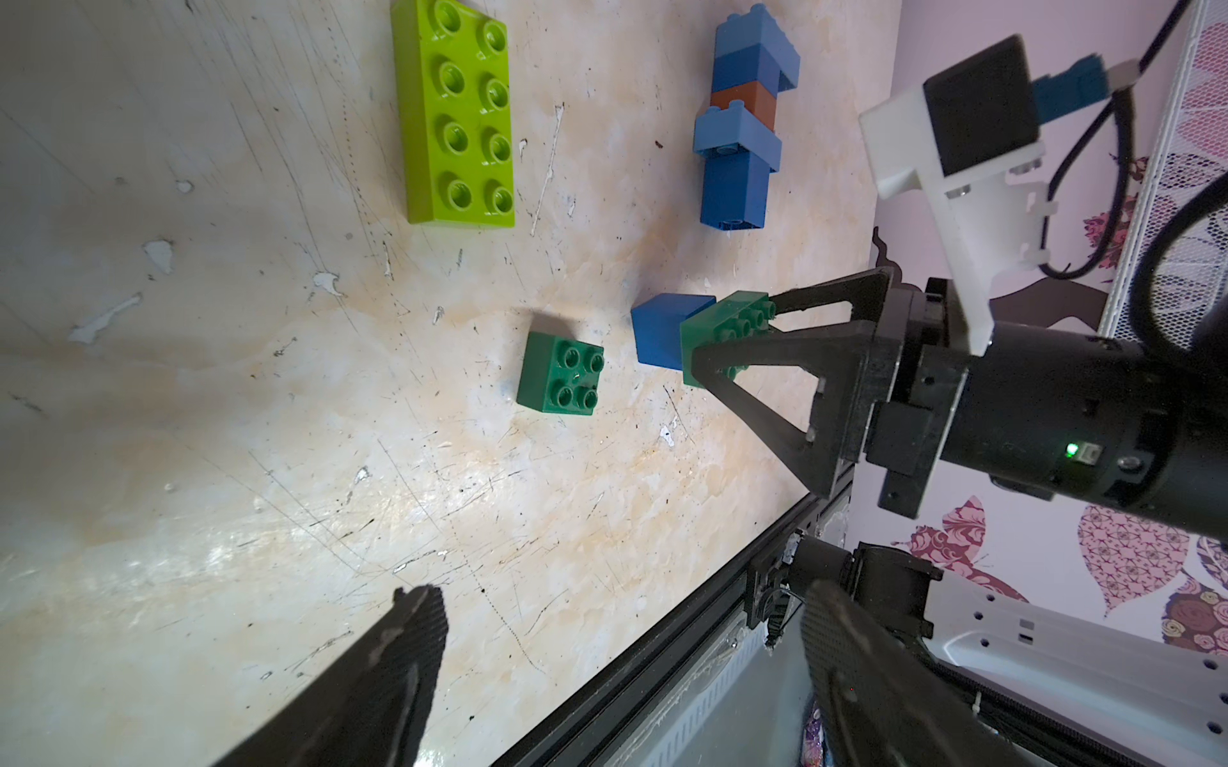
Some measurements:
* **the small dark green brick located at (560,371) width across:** 3.6 centimeters.
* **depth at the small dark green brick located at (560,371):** 18.6 centimeters.
